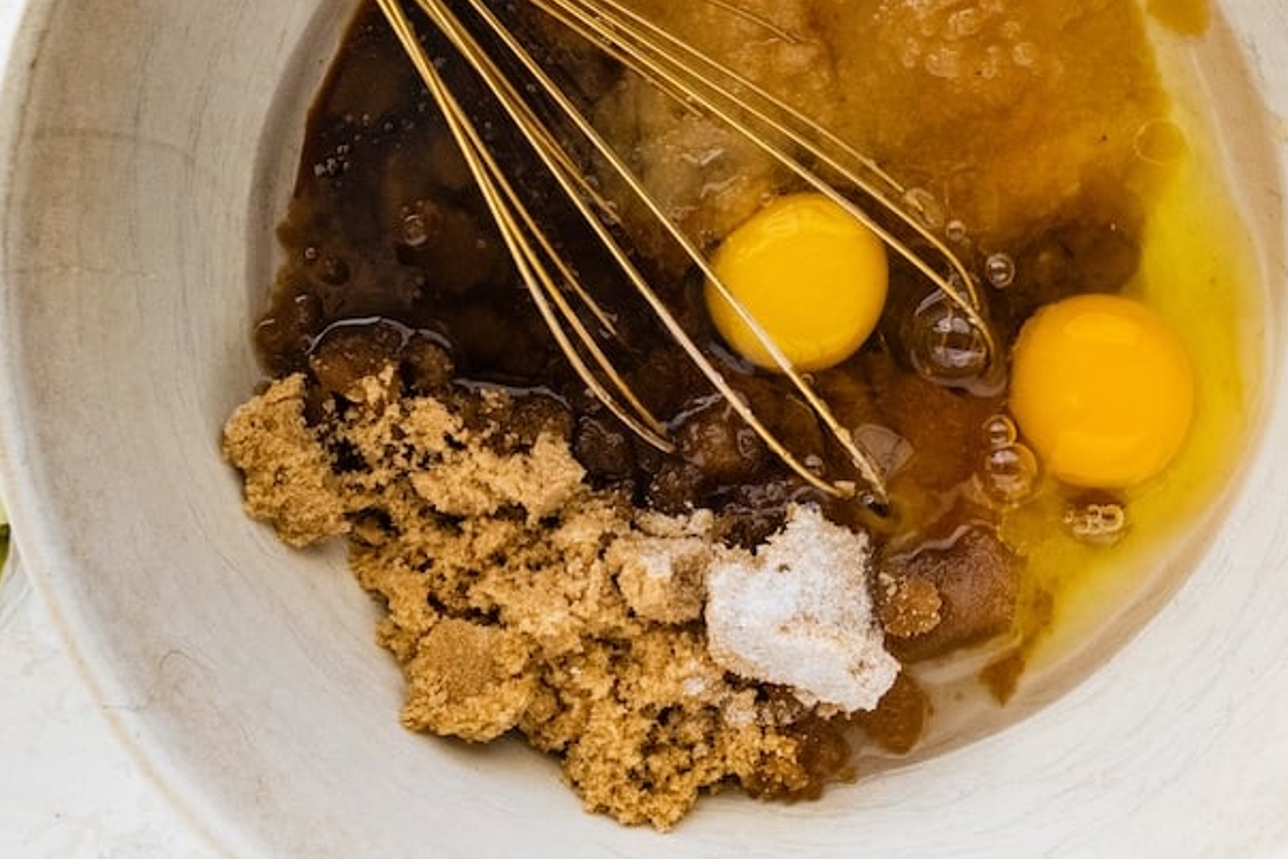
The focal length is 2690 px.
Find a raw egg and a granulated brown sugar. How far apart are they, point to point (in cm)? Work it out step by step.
Raw egg: pixel (1101, 389), depth: about 52.1 cm
Granulated brown sugar: pixel (526, 597), depth: about 50.3 cm
Offset in the image plane: about 11.6 cm
Depth offset = 52.1 - 50.3 = 1.8 cm
Straight-line distance = sqrt(offset in the image plane^2 + depth offset^2) = sqrt(11.6^2 + 1.8^2) = 11.7 cm
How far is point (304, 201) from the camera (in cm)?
52.0
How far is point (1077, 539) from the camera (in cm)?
53.5
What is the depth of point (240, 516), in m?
0.500
